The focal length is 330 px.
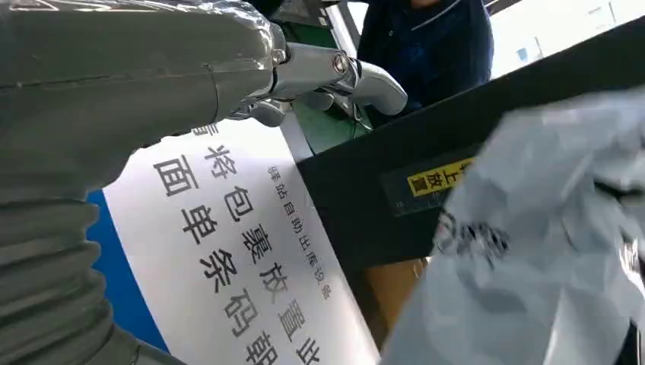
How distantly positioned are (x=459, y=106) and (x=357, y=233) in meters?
0.162

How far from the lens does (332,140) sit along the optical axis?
0.493 m

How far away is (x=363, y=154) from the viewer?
0.326 m

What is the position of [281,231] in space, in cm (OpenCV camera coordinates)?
(-4.4, 4.5, 31.3)

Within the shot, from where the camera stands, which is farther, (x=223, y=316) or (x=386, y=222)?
(x=386, y=222)

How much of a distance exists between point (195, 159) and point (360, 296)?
0.811 feet

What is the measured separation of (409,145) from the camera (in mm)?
304

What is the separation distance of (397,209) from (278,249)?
123 millimetres

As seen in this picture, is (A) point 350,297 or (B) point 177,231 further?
(A) point 350,297

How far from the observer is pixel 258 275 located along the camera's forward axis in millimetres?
269

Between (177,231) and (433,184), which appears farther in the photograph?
(433,184)

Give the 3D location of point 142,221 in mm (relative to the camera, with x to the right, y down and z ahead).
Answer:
(-119, 24, 207)

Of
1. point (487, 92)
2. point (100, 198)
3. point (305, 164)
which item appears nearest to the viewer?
point (100, 198)

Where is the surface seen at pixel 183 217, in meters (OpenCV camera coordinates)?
(-0.103, 0.024, 0.233)

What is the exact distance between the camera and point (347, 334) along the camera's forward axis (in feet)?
1.117

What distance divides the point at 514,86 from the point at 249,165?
0.777ft

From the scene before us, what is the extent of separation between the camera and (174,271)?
0.698ft

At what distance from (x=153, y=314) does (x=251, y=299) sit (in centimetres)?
7.8

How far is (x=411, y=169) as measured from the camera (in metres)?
0.309

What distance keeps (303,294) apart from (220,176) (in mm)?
132

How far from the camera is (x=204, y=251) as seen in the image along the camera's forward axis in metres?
0.236

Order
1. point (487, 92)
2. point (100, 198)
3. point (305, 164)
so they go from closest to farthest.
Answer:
point (100, 198), point (487, 92), point (305, 164)

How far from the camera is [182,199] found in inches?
9.34
